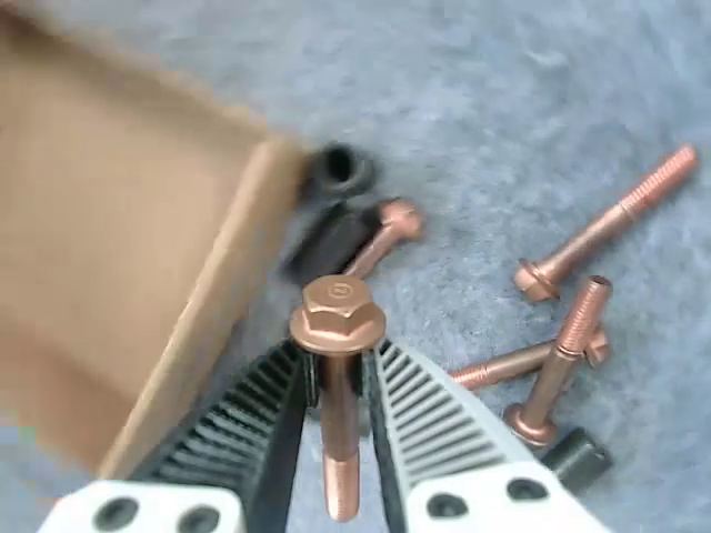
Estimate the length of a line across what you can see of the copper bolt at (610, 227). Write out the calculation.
Physical size ≈ 6.9 cm
Edges: (523, 290), (689, 172)
Size in pixels = √((689 - 523)² + (290 - 172)²) = 204 px
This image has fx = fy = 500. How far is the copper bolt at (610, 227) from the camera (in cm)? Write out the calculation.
Depth = focal length × physical size / size in pixels = 500 × 6.9 / 204 = 16.9 cm
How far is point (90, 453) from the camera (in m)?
0.200
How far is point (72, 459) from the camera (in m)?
0.194
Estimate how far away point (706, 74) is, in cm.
16.9
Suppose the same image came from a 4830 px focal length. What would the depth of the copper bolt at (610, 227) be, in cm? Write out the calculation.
Depth = focal length × physical size / size in pixels = 4830 × 6.9 / 204 = 163.4 cm
